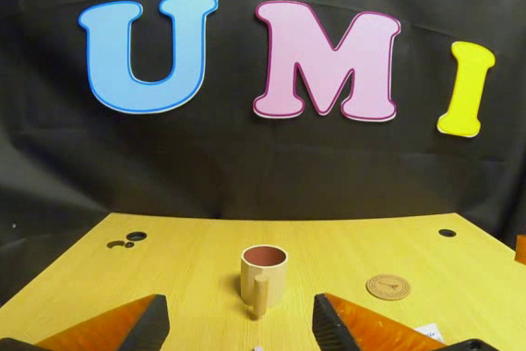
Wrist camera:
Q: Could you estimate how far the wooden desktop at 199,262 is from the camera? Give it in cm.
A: The camera is 57.0 centimeters from the wooden desktop at 199,262.
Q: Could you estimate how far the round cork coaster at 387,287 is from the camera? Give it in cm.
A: The camera is 46.8 centimeters from the round cork coaster at 387,287.
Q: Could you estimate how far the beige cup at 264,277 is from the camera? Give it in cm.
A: The camera is 39.3 centimeters from the beige cup at 264,277.
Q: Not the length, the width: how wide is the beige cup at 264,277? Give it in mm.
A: Around 71 millimeters across.
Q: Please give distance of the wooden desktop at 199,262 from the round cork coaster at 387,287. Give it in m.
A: About 0.376 meters.
